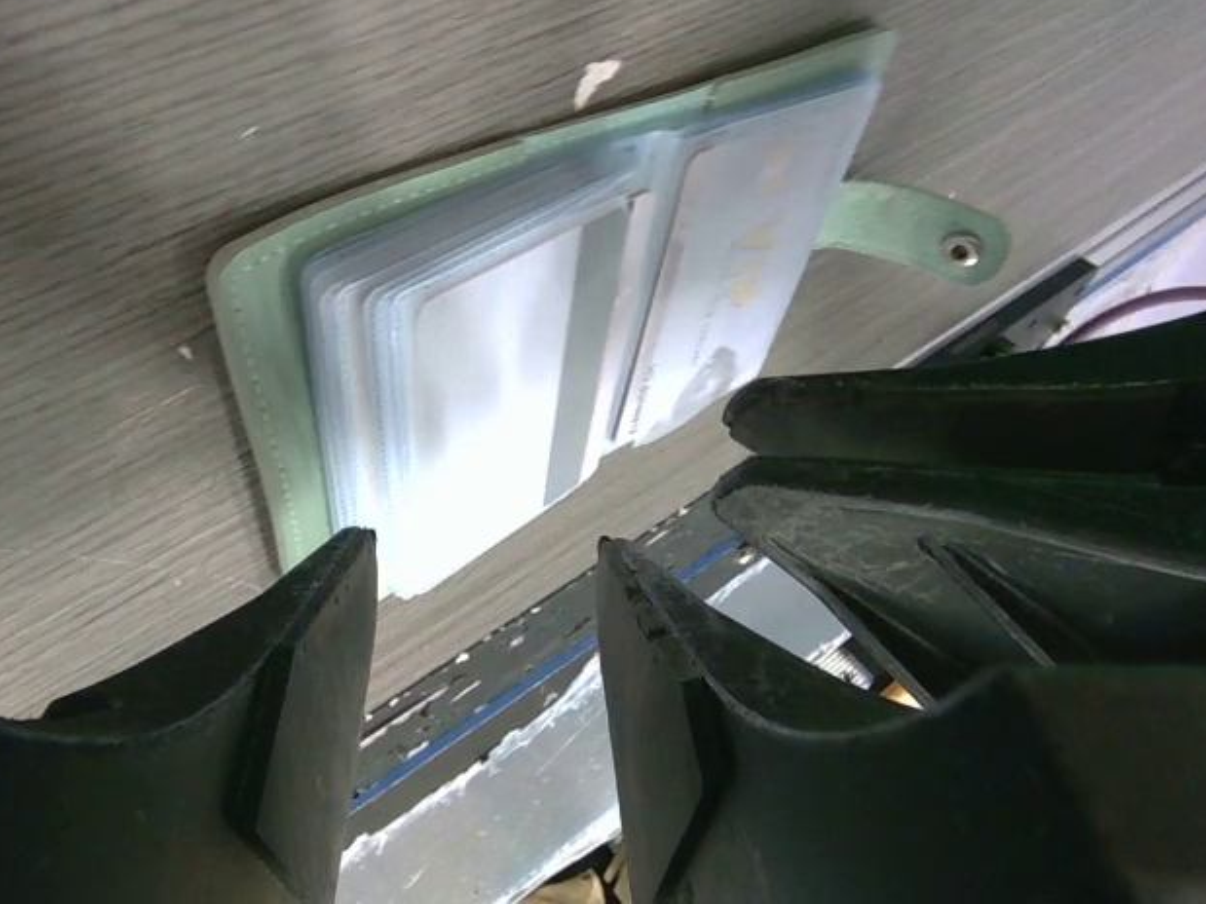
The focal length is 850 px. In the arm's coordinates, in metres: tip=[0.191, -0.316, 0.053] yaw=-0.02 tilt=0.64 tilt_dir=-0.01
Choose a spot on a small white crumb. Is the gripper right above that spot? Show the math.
Small white crumb: pixel (597, 75)
Spot straight below the gripper: (413, 464)
Gap right in the image: about 0.051 m
Gap up in the image: about 0.056 m
Image right, in the arm's axes = (cos(yaw), sin(yaw)) = (cos(-0.02), sin(-0.02)) = (1.000, -0.020)
Image up, in the arm's axes = (-sin(yaw), cos(yaw)) = (0.020, 1.000)
Move = gap right * image right + gap up * image up = 0.051 * (1.000, -0.020) + 0.056 * (0.020, 1.000) = (0.052, 0.055) m
Target = tip + move = (0.191, -0.316) + (0.052, 0.055) = (0.243, -0.261) m
Length of the move = sqrt(0.052^2 + 0.055^2) = 0.076 m
Lined up (within 0.02 m)? 0.076 >= 0.02, so no
